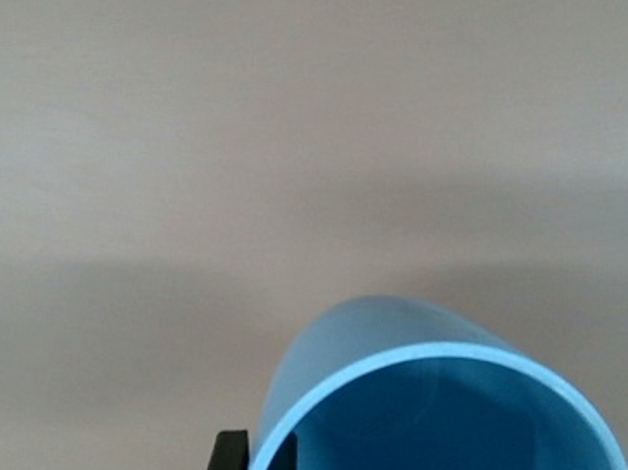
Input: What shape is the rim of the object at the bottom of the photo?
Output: Round, like a circle
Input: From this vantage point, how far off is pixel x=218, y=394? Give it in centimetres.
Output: 31.6 cm.
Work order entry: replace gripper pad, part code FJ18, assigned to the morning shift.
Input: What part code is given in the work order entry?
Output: FJ18
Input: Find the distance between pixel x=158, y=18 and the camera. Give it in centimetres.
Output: 30.2 cm.
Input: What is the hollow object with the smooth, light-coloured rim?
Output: It looks like a blue plastic cup.
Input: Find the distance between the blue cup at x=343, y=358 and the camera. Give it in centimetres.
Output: 13.9 cm.
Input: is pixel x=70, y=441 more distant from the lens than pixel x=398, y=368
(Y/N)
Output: Y.
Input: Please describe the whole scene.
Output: A blue cup is at the bottom of the view, with its open end facing the camera and its lower part cut off by the edge of the photo. Behind it is a plain, greyish-beige surface with soft shadows. A small dark piece, probably part of the gripper, shows at the cup's left edge.
